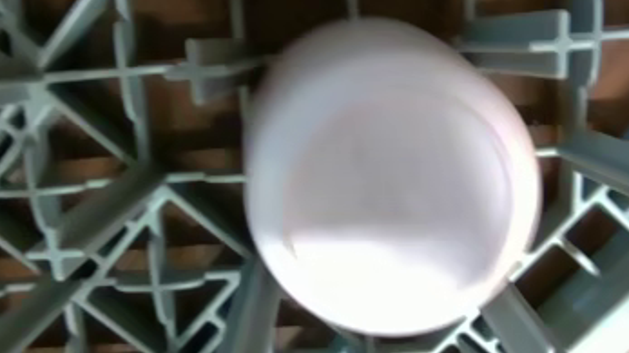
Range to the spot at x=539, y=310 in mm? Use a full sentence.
The camera's distance to the spot at x=539, y=310 comes out to 230 mm.
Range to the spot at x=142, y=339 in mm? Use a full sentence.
The camera's distance to the spot at x=142, y=339 comes out to 221 mm.
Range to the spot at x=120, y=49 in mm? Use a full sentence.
The camera's distance to the spot at x=120, y=49 comes out to 200 mm.
